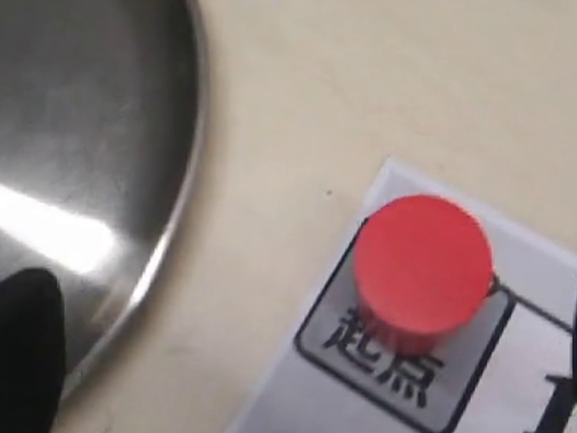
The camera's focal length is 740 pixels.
1. Find the distance between the point at column 213, row 303 and the camera. I need it in inches. Leave out the unit.
9.5
2. How far does the camera sit from the point at column 272, row 340? I need it in inches. Leave out the unit.
9.3
3. what depth is the point at column 171, row 298 at
I need it in inches. Leave out the unit.
9.5
4. Depth of the point at column 574, row 204 from the viewer? I need it in inches. Leave out the unit.
9.4
5. What's the distance to the point at column 131, row 226 from the camera position? I need it in inches. Leave out the unit.
9.6
6. please estimate depth for the point at column 101, row 183
I need it in inches. Leave out the unit.
9.9
